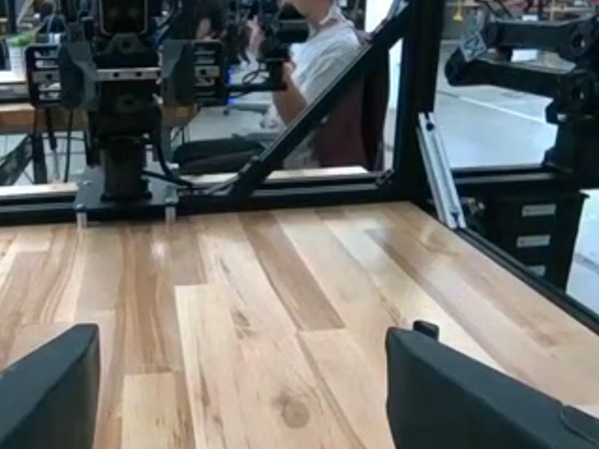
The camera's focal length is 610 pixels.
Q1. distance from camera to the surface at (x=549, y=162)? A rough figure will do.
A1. 92 cm

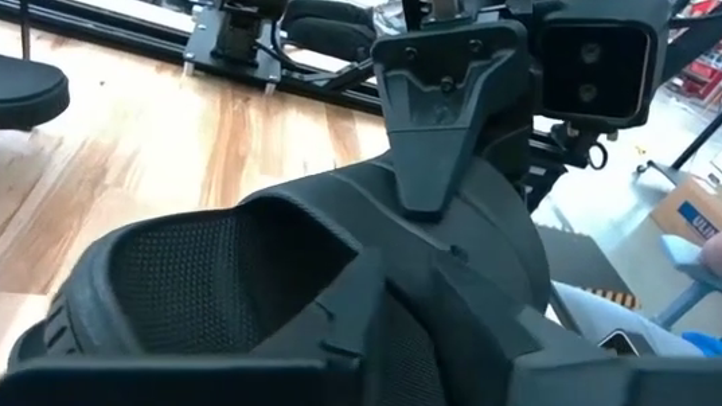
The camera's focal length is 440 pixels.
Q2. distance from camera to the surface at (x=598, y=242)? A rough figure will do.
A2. 248 cm

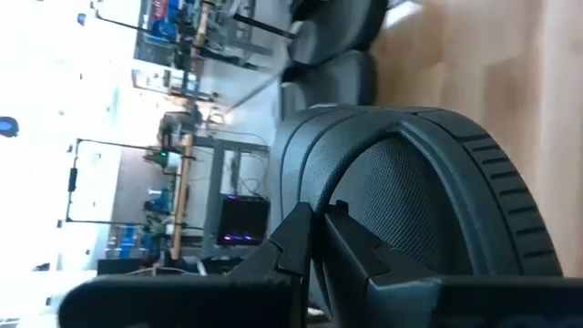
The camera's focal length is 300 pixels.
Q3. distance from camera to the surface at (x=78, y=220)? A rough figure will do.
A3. 348 cm

